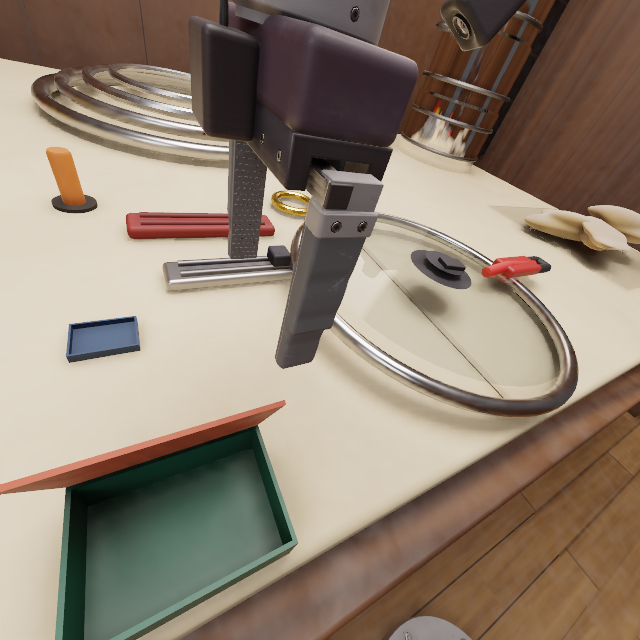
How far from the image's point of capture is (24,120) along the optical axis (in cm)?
68.3

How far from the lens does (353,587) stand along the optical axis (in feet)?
0.859

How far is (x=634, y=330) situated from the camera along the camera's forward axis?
2.114ft

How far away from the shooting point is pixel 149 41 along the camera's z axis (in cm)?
127.2

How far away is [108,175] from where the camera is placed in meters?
0.590

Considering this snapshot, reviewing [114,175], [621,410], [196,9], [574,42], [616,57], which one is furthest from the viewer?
[574,42]

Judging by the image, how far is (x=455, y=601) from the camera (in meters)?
0.854

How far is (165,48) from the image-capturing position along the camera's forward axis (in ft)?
4.287

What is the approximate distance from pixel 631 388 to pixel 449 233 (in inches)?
19.78

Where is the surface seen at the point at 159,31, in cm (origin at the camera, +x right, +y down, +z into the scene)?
(-68.7, -123.5, 126.4)

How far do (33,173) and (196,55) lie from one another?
64.4cm

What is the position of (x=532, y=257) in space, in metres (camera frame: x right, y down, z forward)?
(0.477, -0.140, 0.663)

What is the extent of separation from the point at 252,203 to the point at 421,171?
4.099 ft

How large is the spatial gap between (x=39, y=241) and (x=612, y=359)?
3.114 ft

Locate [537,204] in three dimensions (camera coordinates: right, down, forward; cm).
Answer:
(97.1, -51.5, 131.8)

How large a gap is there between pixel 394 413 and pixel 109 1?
5.973ft

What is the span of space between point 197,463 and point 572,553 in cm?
143.1

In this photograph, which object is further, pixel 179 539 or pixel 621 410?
pixel 621 410

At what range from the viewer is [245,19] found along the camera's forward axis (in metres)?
0.122

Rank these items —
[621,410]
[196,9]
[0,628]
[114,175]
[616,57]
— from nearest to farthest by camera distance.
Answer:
[0,628] < [621,410] < [114,175] < [196,9] < [616,57]

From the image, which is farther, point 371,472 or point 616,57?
point 616,57

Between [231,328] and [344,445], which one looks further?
[231,328]

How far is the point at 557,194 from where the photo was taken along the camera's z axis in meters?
1.765
